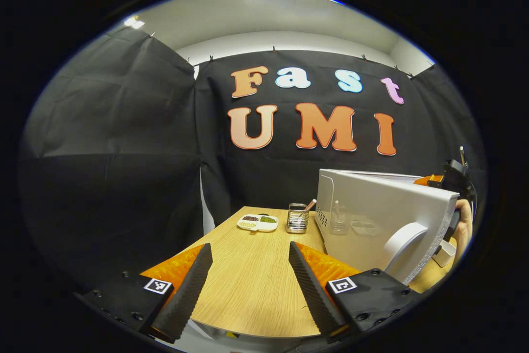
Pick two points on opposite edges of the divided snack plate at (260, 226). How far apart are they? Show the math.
True span ≈ 16.6 cm
Opposite edges: (237, 221), (277, 224)
Span in the image = √((277 - 237)² + (224 - 221)²) = 40 px
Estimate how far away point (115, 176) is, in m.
0.462
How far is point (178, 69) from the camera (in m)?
0.791
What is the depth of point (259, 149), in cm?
94.1
